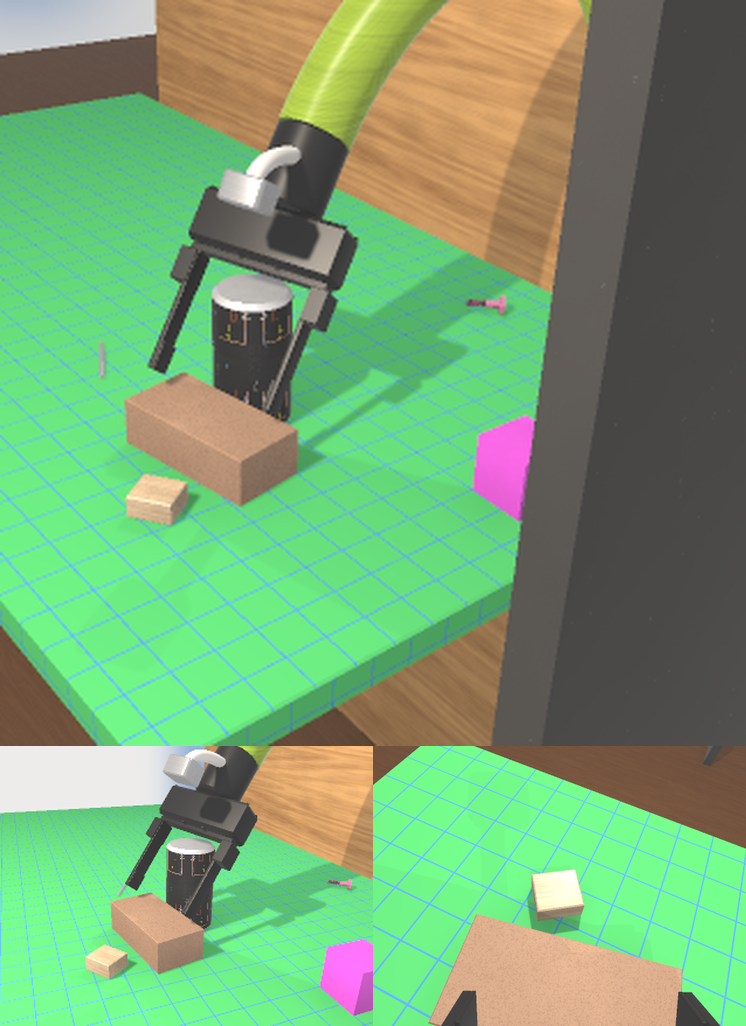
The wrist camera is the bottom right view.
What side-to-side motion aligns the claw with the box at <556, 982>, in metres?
0.010 to the left
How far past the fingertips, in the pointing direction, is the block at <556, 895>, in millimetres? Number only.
82
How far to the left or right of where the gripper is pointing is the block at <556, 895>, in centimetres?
1.0 to the left
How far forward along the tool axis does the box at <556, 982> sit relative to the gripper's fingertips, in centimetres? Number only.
2.1
